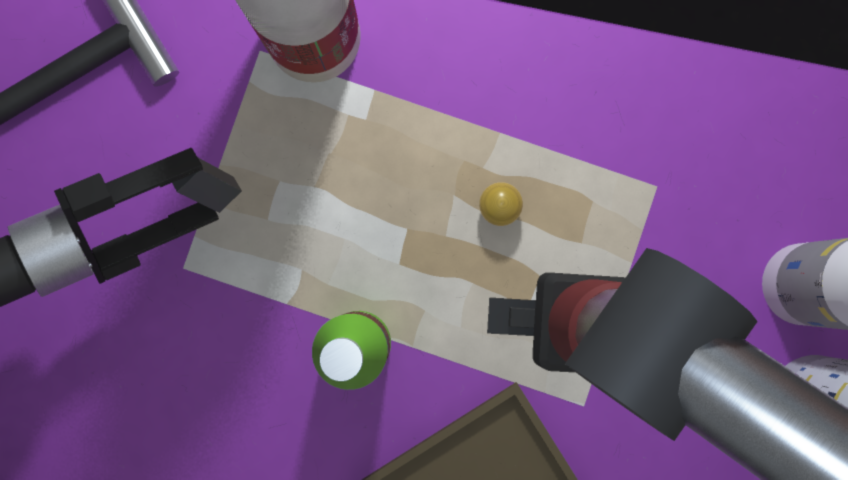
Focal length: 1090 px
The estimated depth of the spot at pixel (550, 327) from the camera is 62.5 centimeters.
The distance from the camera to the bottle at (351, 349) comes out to 77.3 centimeters.
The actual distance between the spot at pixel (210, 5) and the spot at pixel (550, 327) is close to 54.9 centimeters.
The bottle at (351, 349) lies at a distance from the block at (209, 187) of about 22.5 centimeters.
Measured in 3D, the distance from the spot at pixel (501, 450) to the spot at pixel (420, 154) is 28.3 centimeters.
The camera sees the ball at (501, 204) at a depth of 97.0 centimeters.
